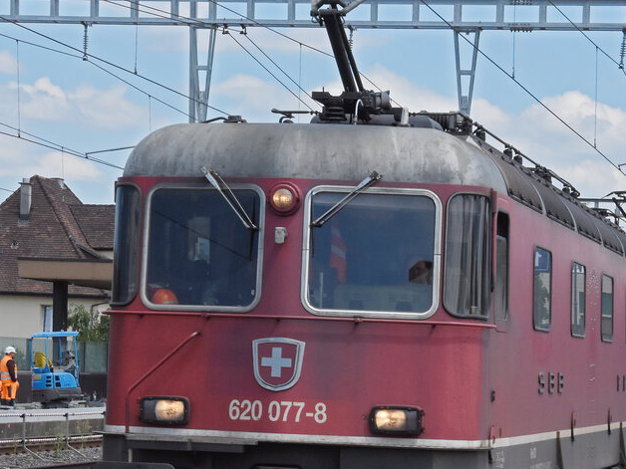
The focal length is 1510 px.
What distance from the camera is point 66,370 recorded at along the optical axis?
42827mm

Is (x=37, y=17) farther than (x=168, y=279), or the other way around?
(x=37, y=17)

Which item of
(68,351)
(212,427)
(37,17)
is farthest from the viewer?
(68,351)

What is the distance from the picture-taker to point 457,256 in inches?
386

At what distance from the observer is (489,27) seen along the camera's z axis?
86.4 ft

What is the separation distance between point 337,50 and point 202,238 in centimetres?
244

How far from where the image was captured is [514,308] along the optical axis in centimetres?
1073

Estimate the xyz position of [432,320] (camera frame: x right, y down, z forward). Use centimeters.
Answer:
(76, 55, 967)

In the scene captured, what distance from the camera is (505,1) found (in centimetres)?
2630

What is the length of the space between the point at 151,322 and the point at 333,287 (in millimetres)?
1231

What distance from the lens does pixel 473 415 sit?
31.7 ft

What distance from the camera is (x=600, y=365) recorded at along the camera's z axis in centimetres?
1475

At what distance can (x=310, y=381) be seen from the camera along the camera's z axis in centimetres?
960

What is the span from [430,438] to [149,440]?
181 centimetres

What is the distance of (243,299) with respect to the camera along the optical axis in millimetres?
9810

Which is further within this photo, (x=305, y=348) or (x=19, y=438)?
(x=19, y=438)

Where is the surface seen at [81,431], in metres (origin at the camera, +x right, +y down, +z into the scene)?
(-5.11, 4.35, 33.03)

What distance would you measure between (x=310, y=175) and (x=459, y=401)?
5.80ft

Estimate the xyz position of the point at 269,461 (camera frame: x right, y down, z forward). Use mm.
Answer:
(-277, 1454, 9618)

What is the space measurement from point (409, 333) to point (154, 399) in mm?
1719

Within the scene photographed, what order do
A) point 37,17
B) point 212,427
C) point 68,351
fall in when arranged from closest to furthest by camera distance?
point 212,427 < point 37,17 < point 68,351

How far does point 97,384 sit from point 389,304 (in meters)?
38.2

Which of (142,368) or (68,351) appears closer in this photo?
(142,368)
